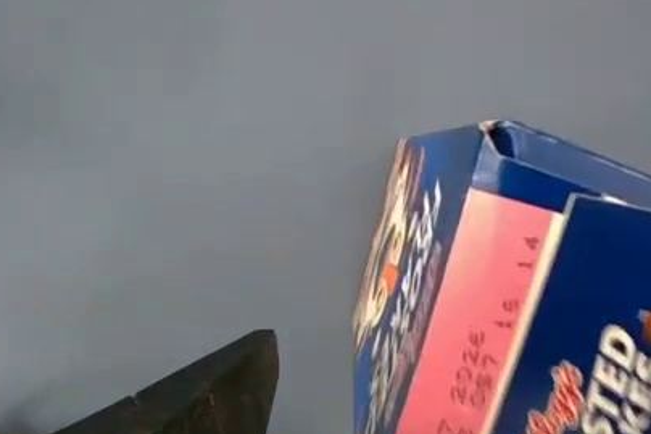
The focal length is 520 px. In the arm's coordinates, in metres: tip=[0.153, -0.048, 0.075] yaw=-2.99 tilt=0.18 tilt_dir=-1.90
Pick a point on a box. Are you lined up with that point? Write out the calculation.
Box: at (543, 265)
Spot straight below the gripper: (447, 352)
Offset right in the image: about 0.007 m
Offset up in the image: about 0.026 m
Image right, in the arm's axes = (cos(yaw), sin(yaw)) = (cos(-2.99), sin(-2.99)) = (-0.989, -0.151)
Image up, in the arm's axes = (-sin(yaw), cos(yaw)) = (0.151, -0.989)
Move = offset right * image right + offset up * image up = 0.007 * (-0.989, -0.151) + 0.026 * (0.151, -0.989) = (-0.003, -0.027) m
Goal = tip + move = (0.153, -0.048) + (-0.003, -0.027) = (0.150, -0.075) m
Length of the move = sqrt((-0.003)^2 + (-0.027)^2) = 0.027 m
Lined up (within 0.02 m)? 0.027 >= 0.02, so no
